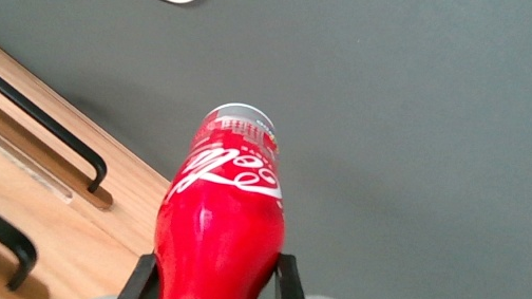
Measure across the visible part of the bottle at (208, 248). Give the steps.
Real span ≈ 4.4 cm
Edge pixels: (155, 241), (276, 258)
Apparent span = √((276 − 155)² + (258 − 241)²) = 122 px
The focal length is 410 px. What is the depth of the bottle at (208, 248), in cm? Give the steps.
Distance = focal length × real span / apparent span = 410 × 4.4 / 122 = 14.8 cm
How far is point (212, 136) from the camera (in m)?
0.202
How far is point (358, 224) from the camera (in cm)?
54.3
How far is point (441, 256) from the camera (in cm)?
55.2
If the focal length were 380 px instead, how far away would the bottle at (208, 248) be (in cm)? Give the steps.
Distance = focal length × real span / apparent span = 380 × 4.4 / 122 = 13.7 cm
